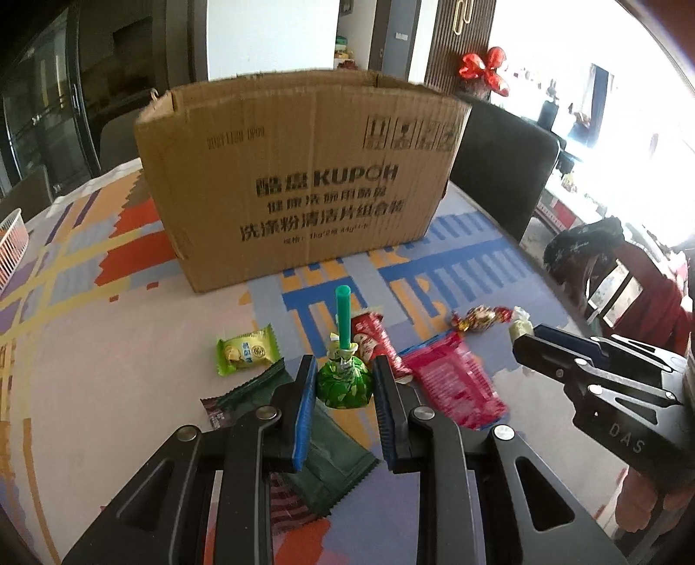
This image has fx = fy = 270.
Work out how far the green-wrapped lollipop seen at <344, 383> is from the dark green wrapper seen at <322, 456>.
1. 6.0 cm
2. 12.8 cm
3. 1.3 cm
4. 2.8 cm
1
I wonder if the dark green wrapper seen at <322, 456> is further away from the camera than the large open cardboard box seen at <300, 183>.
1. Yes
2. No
2
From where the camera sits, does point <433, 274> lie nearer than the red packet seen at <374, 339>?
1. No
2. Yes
1
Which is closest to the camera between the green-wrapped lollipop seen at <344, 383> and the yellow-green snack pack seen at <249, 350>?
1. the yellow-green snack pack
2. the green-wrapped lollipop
2
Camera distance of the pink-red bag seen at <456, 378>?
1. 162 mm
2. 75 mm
1
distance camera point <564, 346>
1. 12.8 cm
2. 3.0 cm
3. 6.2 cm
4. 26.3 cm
1
